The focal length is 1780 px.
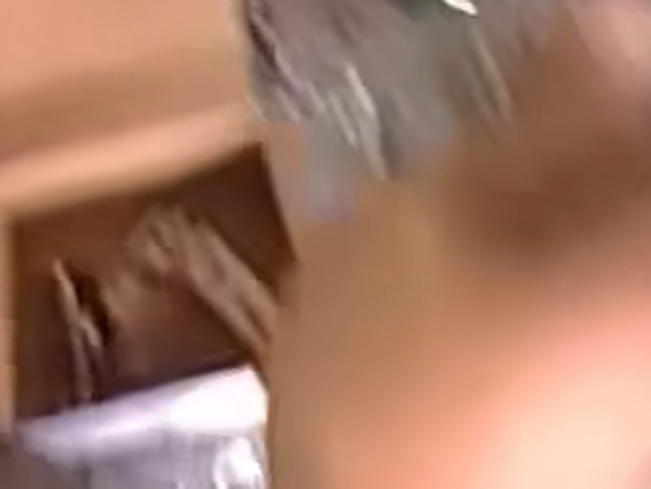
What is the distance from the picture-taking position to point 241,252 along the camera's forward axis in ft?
3.01

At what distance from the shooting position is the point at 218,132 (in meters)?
0.87

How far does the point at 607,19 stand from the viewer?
32.3cm

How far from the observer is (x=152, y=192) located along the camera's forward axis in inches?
35.46

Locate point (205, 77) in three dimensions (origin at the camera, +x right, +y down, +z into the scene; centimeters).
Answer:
(-5.9, -8.3, 88.1)

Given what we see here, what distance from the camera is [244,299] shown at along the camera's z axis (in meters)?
0.92

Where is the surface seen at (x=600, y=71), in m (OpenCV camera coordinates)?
(0.051, -0.032, 0.327)

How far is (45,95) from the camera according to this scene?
0.88m

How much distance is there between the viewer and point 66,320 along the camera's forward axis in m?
0.93

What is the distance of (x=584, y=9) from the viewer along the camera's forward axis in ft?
1.06

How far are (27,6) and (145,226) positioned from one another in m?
0.13

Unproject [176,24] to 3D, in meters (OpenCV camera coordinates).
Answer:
(-0.073, -0.107, 0.871)

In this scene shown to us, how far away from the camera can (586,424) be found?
308 mm
